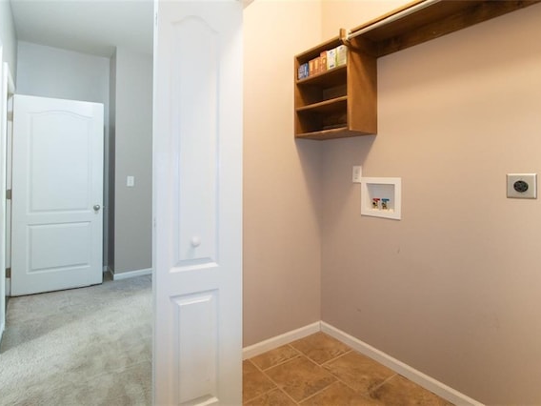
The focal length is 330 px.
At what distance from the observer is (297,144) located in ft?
7.90

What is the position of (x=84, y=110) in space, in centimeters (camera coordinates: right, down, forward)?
(-210, -105, 374)

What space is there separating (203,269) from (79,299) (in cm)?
256

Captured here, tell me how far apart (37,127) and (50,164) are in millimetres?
398

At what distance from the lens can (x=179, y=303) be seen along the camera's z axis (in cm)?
144

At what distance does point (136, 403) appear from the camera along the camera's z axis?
5.78 feet

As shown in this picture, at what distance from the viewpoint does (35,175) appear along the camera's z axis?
3521 mm

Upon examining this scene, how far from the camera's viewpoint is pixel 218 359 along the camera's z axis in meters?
1.54

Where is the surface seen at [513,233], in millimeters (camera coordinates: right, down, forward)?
(1139, 140, 1510)

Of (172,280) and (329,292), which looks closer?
(172,280)

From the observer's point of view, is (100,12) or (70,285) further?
(70,285)

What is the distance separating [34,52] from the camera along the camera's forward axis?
387 centimetres

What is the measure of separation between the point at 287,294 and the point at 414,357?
2.99 ft

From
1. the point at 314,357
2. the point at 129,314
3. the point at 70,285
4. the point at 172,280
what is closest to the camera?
the point at 172,280

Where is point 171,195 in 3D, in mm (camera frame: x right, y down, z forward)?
(-423, -31, 1417)

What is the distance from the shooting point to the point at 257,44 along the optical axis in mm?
2215

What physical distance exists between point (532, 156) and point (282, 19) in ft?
5.78

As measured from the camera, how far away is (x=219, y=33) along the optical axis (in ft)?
4.97

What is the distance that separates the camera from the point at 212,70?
59.2 inches

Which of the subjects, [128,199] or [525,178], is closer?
[525,178]

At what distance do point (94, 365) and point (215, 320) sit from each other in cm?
116

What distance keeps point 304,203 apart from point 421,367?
1.28m

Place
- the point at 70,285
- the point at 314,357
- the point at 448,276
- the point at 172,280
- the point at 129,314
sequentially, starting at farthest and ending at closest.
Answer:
1. the point at 70,285
2. the point at 129,314
3. the point at 314,357
4. the point at 448,276
5. the point at 172,280
